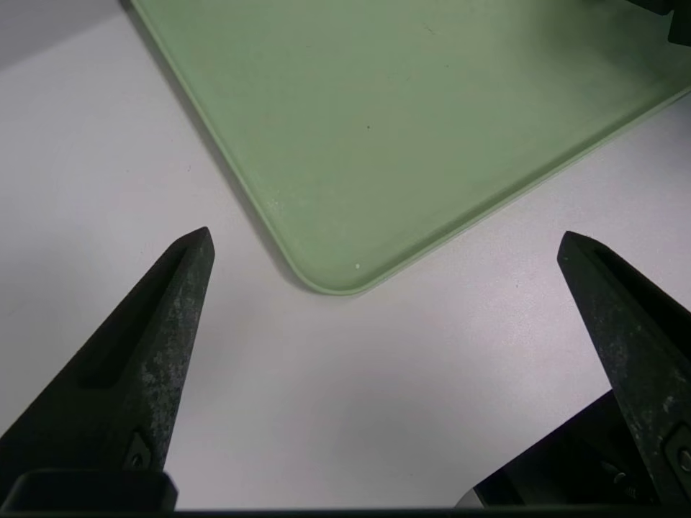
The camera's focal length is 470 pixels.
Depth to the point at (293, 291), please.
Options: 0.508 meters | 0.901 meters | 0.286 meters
0.286 meters
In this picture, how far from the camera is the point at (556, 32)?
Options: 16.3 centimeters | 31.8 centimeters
31.8 centimeters
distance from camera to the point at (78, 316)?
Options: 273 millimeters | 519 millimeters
273 millimeters
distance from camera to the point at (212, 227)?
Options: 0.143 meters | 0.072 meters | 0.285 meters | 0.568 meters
0.285 meters
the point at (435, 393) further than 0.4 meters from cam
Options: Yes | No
No
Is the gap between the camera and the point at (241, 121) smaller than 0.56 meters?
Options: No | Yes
Yes
